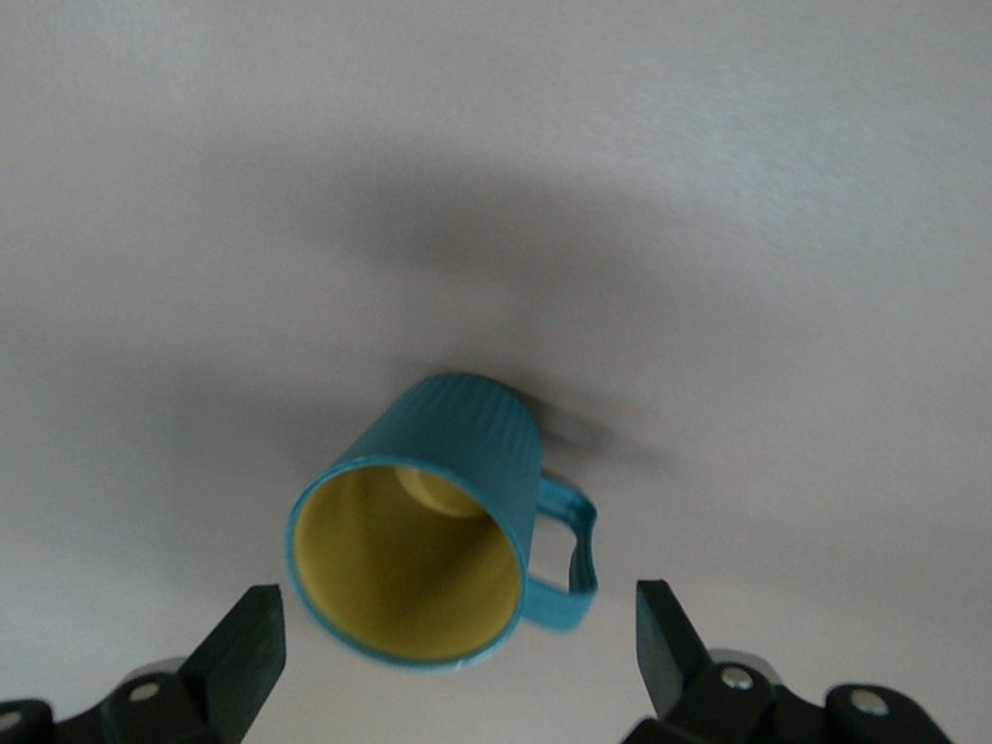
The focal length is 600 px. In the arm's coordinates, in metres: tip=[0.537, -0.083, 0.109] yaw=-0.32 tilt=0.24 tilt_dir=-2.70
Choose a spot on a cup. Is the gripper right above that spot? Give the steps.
Cup: at (444, 520)
Spot straight below the gripper: (519, 431)
Gap right in the picture ≈ -0.035 m
Gap up in the picture ≈ -0.045 m
Picture right, in the arm's axes = (cos(yaw), sin(yaw)) = (cos(-0.32), sin(-0.32)) = (0.949, -0.315)
Picture up, in the arm's axes = (-sin(yaw), cos(yaw)) = (0.315, 0.949)
Move = gap right · picture right + gap up · picture up = -0.035 · (0.949, -0.315) + (-0.045) · (0.315, 0.949) = (-0.047, -0.032) m
Goal = tip + move = (0.537, -0.083) + (-0.047, -0.032) = (0.490, -0.115) m
Distance to move = √((-0.047)² + (-0.032)²) = 0.057 m
Lined up (within 0.02 m)? 0.057 ≥ 0.02, so no
